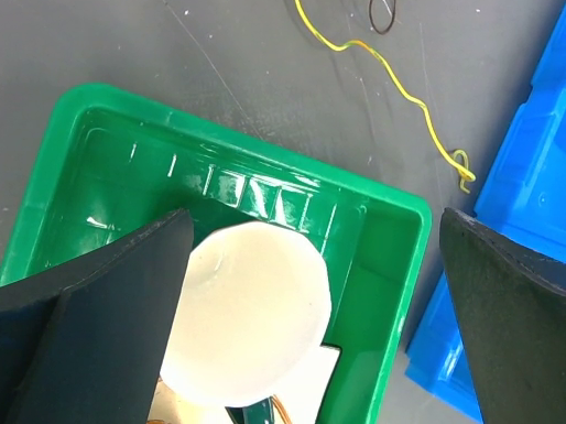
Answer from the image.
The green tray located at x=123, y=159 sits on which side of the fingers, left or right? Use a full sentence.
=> The side of the gripper that the green tray located at x=123, y=159 is on is the left.
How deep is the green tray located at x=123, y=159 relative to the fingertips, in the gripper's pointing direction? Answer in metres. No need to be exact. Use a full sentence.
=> The along-axis distance from the fingertips to the green tray located at x=123, y=159 works out to 0.09 m.
